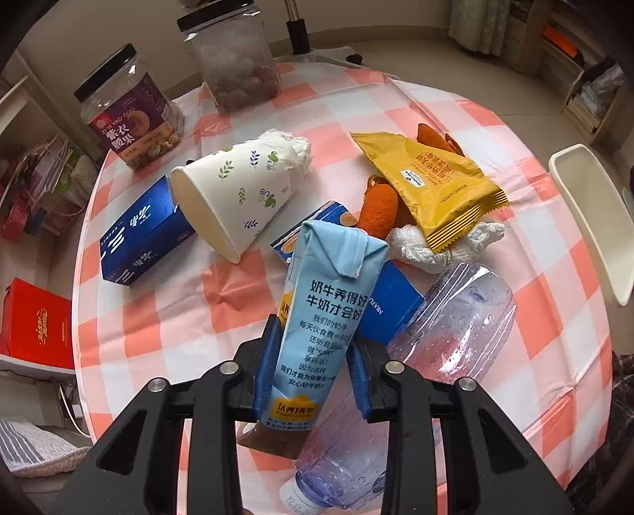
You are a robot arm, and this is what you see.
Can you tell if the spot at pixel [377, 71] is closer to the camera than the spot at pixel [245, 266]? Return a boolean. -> false
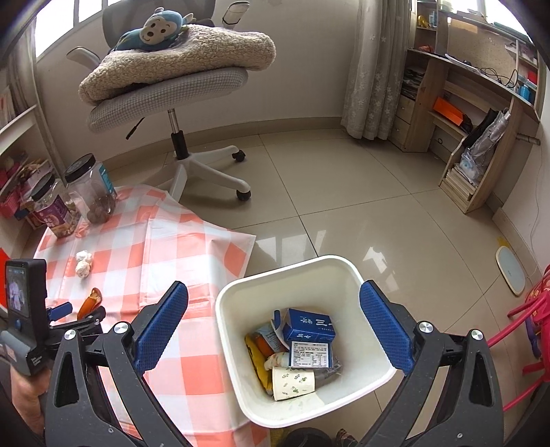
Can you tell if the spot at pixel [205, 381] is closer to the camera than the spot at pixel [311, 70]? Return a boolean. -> true
